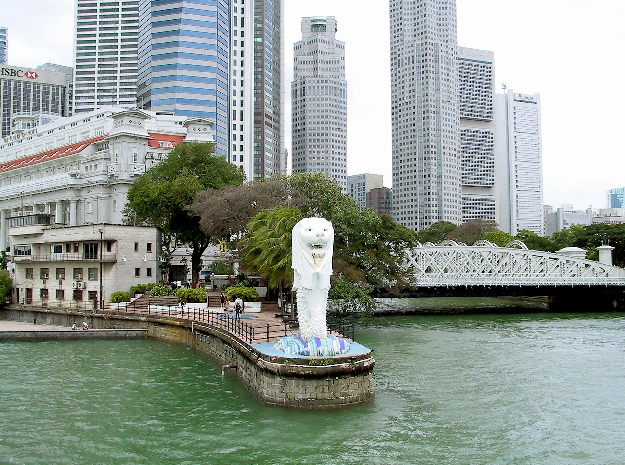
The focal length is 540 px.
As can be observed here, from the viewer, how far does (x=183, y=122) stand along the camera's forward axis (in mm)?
79062

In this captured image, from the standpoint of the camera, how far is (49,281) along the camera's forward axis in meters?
48.3

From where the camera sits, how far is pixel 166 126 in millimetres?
78812

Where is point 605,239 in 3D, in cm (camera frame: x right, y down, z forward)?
(4026, 101, 7431)

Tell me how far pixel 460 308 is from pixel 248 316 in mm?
31161

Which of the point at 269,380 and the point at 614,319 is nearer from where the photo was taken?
the point at 269,380

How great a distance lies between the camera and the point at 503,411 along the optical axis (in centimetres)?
1953

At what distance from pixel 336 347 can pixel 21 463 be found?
10292mm

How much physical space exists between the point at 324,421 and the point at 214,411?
14.8ft

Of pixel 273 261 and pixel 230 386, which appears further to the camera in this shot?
pixel 273 261

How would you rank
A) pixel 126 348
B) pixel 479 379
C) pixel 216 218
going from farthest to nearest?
pixel 216 218, pixel 126 348, pixel 479 379

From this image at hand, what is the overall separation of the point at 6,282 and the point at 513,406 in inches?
1857

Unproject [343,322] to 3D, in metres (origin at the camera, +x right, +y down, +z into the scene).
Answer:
(2.26, 6.47, 38.78)

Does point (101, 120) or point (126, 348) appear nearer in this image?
point (126, 348)

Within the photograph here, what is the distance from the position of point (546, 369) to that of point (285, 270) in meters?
15.6

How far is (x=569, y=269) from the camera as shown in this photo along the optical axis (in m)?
59.1

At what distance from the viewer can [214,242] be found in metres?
50.7

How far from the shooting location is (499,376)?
2495 centimetres

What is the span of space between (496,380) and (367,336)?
14281mm

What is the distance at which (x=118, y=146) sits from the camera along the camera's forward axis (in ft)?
224

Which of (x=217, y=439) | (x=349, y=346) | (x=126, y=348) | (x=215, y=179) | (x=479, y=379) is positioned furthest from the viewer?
(x=215, y=179)

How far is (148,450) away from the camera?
53.3 feet

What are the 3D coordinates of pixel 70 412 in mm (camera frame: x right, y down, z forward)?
(-8940, 6620, 19938)
